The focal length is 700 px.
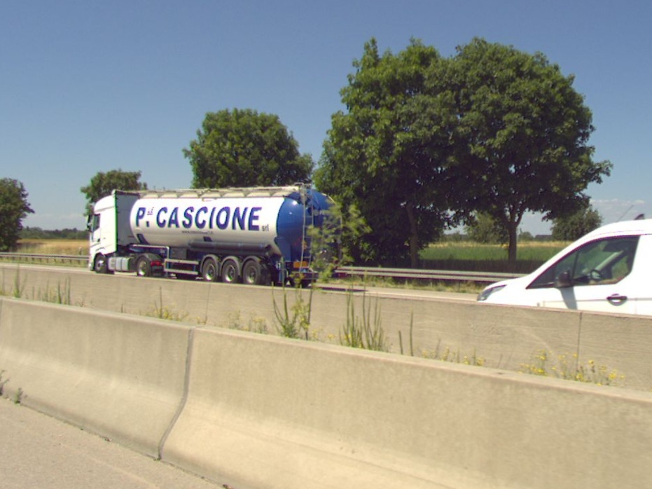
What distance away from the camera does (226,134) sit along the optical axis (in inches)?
1627

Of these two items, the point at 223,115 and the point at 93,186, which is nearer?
the point at 223,115

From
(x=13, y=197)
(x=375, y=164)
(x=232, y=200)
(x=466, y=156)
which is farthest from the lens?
(x=13, y=197)

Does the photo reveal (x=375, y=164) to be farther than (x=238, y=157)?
No

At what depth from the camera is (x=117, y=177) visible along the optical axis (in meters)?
55.2

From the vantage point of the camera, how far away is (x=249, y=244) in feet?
85.2

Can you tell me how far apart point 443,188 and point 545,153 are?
5.52 meters

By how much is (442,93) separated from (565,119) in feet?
17.5

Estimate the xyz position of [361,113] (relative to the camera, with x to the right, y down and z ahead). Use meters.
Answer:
(1.69, -5.86, 32.03)

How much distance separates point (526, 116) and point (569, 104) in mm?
3621

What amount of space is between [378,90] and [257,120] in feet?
38.2

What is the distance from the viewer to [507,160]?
3152cm

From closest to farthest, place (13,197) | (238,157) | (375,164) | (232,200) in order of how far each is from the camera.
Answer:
(232,200), (375,164), (238,157), (13,197)

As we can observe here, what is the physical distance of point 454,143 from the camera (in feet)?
95.7

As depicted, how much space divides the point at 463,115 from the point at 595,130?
255 inches

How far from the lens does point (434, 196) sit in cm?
3157

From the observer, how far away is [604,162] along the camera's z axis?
94.5ft

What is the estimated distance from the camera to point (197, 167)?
1679 inches

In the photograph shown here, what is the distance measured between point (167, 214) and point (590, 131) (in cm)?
1880

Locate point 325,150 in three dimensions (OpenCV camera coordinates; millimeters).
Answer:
(31, -4887, 37278)

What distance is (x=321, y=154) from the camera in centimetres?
3665

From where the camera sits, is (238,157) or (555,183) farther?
(238,157)

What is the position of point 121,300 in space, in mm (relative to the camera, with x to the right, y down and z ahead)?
(-2873, 756, 10350)
